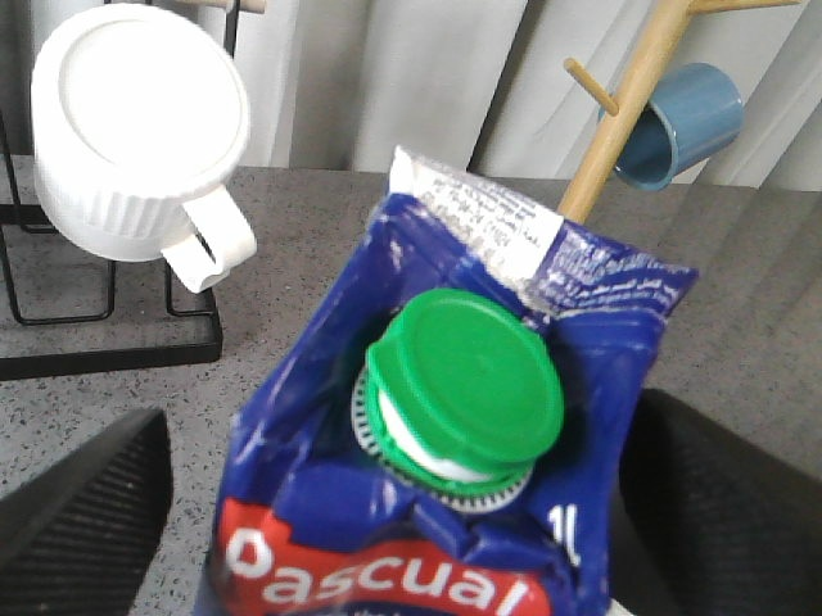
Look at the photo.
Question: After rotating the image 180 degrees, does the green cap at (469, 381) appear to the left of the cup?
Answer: no

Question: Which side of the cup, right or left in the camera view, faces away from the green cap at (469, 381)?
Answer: right

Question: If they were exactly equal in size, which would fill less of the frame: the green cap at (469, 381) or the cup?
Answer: the cup

